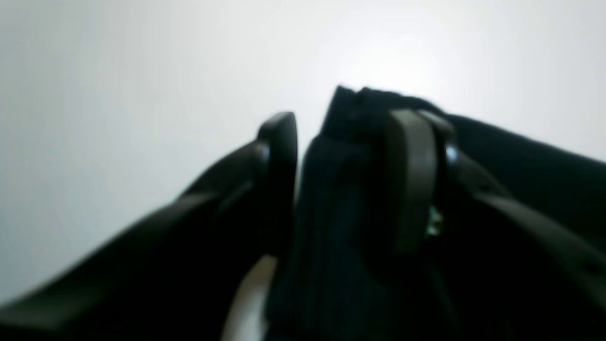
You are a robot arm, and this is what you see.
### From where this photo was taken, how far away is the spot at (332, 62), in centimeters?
16.5 centimeters.

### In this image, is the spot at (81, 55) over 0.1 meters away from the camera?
yep

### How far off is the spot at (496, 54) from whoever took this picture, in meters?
Estimated at 0.156 meters.

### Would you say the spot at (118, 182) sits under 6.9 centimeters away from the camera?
nope

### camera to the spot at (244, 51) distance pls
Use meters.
Its depth is about 0.172 meters.

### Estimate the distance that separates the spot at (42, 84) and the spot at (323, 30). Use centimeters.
That's roughly 13.9 centimeters.

